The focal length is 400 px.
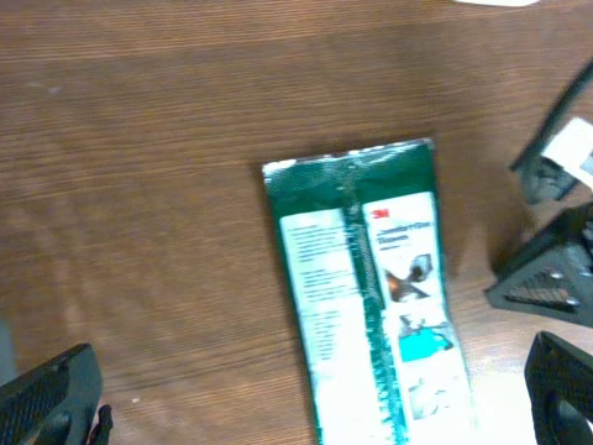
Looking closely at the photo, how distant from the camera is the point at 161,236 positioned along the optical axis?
32.6 centimetres

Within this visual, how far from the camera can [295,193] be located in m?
0.331

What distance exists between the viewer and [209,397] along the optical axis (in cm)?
32.5

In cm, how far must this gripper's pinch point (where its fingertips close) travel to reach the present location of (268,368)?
25.2

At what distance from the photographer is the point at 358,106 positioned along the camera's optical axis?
348 millimetres

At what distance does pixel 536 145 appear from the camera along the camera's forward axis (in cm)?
26.8

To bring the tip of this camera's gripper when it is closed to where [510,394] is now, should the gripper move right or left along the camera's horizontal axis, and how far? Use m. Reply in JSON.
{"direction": "right", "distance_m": 0.047}

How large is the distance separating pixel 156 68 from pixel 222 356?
0.243 meters

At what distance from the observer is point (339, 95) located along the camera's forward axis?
13.65 inches

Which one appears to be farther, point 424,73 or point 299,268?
point 424,73

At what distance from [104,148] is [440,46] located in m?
0.304

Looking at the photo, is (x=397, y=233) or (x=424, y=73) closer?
(x=397, y=233)

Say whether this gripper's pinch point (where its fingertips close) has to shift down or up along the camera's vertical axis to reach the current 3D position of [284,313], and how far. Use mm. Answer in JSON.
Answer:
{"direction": "down", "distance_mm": 42}

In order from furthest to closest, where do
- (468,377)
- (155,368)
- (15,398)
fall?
(468,377) → (155,368) → (15,398)

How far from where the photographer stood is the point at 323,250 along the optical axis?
0.327 meters

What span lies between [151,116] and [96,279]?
0.138 m

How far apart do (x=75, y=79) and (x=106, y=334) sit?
0.675 feet

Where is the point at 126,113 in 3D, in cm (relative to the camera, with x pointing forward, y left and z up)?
(32.8, 13.8, 8.9)

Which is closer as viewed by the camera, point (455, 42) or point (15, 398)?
point (15, 398)

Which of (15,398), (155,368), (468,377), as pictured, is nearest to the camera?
(15,398)

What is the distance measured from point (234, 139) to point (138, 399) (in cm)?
22.3

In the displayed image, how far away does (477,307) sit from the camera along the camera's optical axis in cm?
35.1

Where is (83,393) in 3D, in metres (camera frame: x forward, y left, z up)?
(0.089, 0.047, -0.038)

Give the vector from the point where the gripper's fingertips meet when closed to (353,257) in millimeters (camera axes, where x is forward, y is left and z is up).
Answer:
(234, -46, 5)

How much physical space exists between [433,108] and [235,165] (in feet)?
0.597

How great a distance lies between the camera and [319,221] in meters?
0.328

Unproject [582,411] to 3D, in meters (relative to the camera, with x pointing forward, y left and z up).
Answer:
(0.066, -0.049, -0.032)
